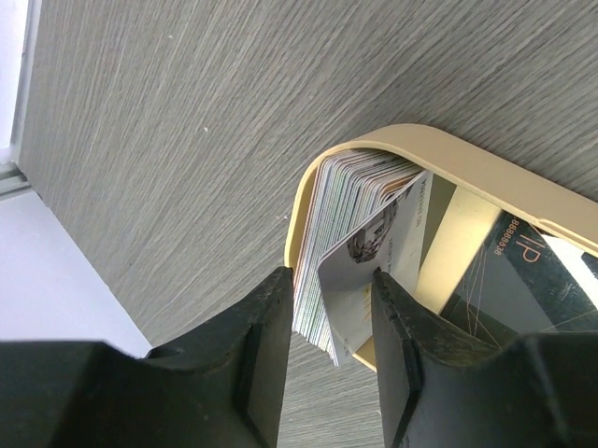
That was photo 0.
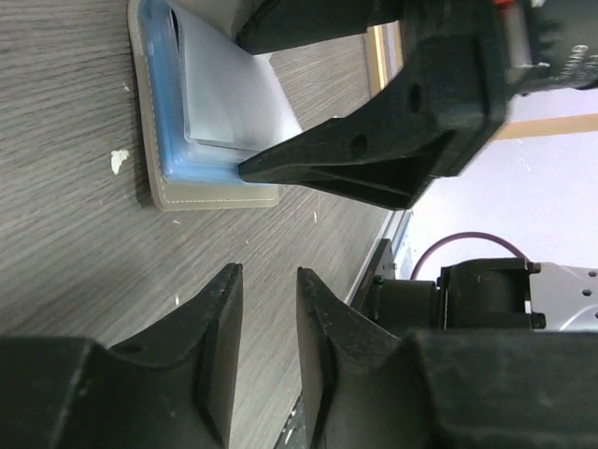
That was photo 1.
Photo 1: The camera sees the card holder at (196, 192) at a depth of 0.172 meters.
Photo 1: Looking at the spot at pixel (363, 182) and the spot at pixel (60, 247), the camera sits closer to the spot at pixel (60, 247).
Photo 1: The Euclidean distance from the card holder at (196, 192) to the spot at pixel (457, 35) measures 0.113 meters.
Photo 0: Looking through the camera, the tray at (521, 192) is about 0.127 meters away.
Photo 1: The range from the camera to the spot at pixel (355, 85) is 0.413 meters.
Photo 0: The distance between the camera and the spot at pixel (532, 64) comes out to 0.133 meters.
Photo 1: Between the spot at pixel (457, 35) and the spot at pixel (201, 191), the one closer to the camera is the spot at pixel (457, 35).
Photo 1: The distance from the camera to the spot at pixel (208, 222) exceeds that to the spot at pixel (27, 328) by 0.079 meters.
